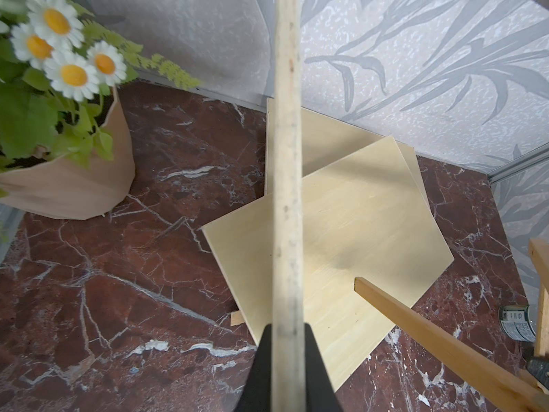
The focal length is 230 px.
- depth order the surface at (185, 263) vs the board at (344, 227) - farther: The surface at (185, 263)
- lens-to-surface at (352, 111) distance: 587 mm
- deeper object, the surface at (456, 66) vs the surface at (25, 273): The surface at (456, 66)
- which farther the surface at (529, 78) or the surface at (273, 326): The surface at (529, 78)
- depth reading for the surface at (431, 104): 550 mm
- d(the surface at (352, 111), the surface at (185, 263)): 513 mm
